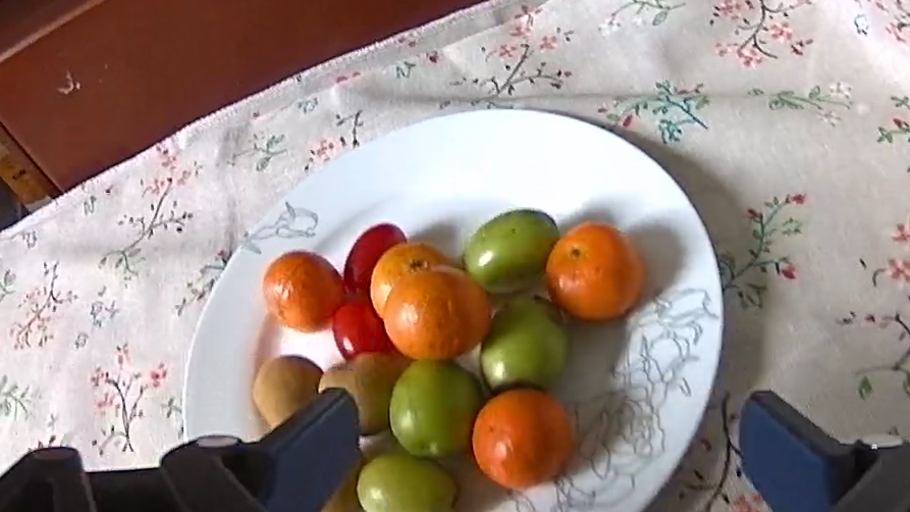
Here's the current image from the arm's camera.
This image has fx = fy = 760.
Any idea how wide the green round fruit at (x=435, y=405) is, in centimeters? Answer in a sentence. The green round fruit at (x=435, y=405) has a width of 2.8cm.
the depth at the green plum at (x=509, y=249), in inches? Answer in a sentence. The camera sees the green plum at (x=509, y=249) at a depth of 9.9in.
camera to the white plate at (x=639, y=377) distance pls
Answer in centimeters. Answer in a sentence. The white plate at (x=639, y=377) appears at a camera distance of 23.2cm.
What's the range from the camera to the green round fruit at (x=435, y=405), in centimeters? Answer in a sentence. Along the camera's viewing axis, the green round fruit at (x=435, y=405) is 22.1cm out.
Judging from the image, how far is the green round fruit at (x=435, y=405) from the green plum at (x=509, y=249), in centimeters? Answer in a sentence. The distance separating the green round fruit at (x=435, y=405) and the green plum at (x=509, y=249) is roughly 5.9cm.
